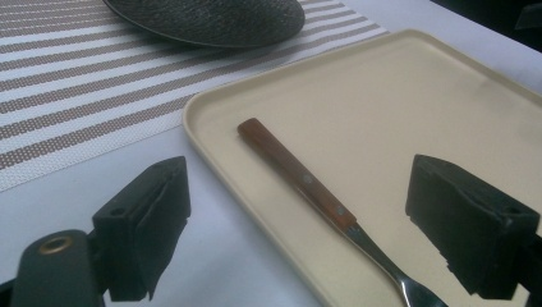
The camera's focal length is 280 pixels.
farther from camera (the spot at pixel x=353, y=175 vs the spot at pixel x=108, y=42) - The spot at pixel x=108, y=42
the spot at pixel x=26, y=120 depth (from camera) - 17 centimetres
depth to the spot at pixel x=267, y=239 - 16 centimetres
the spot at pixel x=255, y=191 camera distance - 17 centimetres
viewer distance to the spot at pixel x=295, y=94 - 25 centimetres
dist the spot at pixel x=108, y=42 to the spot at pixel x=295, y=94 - 17 centimetres
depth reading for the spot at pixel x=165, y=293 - 13 centimetres
